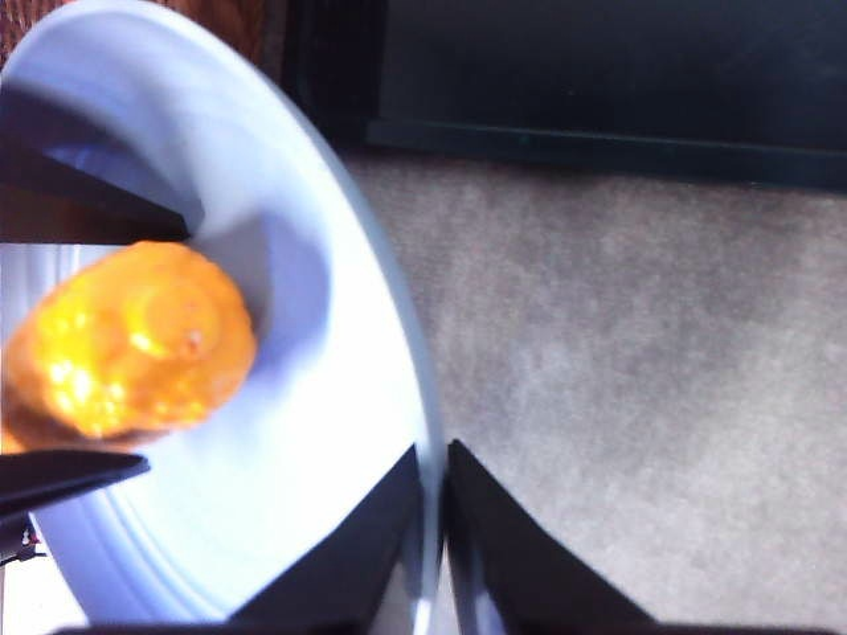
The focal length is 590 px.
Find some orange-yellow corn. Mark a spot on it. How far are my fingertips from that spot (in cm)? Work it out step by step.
Where the fingertips would meet: at (438, 458), depth ≈ 12.3 cm
Orange-yellow corn: at (134, 344), depth ≈ 12.3 cm
Forward = object depth − fingertip depth = 12.3 − 12.3 = 0.0 cm
Right of the fingertips ≈ -6.2 cm
Down from the fingertips ≈ -2.4 cm
Distance = √(forward² + right² + down²) = √(0.0² + (-6.2)² + (-2.4)²) = 6.6 cm
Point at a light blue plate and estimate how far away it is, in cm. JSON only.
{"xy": [332, 438], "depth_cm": 14.3}
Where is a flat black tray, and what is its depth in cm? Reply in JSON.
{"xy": [596, 80], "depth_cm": 18.6}
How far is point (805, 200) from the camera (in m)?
0.159
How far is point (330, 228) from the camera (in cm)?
12.8
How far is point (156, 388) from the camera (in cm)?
12.7
